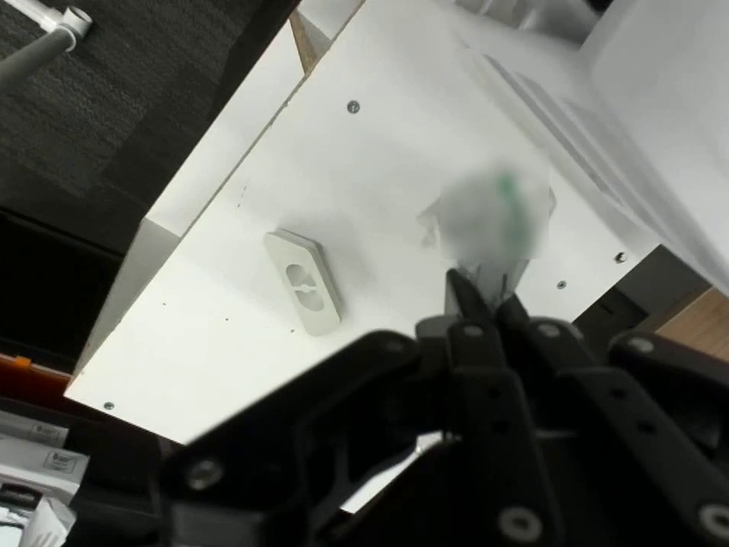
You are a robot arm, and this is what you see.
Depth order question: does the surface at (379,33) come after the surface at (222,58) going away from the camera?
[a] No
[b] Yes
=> a
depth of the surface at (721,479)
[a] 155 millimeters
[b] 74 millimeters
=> b
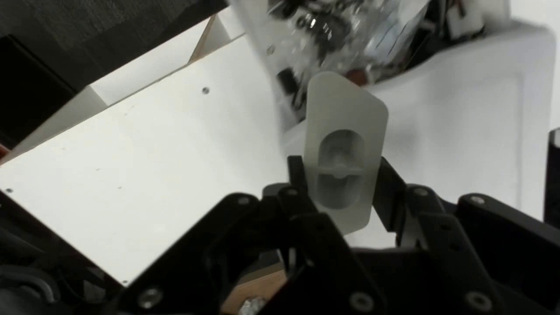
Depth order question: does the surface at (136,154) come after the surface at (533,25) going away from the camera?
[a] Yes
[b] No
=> a
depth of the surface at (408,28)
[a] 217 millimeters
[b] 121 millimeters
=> a
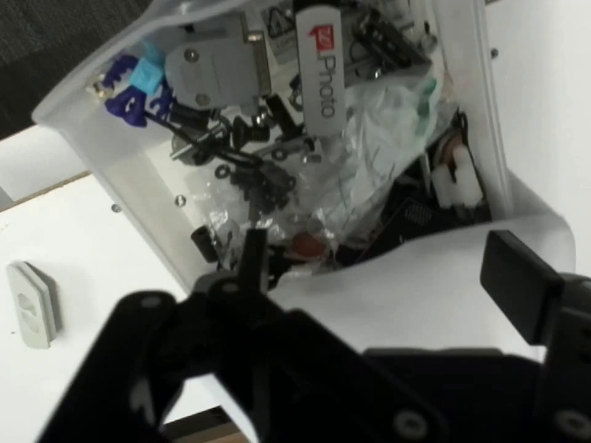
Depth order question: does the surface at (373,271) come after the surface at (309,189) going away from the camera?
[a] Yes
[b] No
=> b
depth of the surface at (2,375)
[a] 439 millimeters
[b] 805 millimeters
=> a
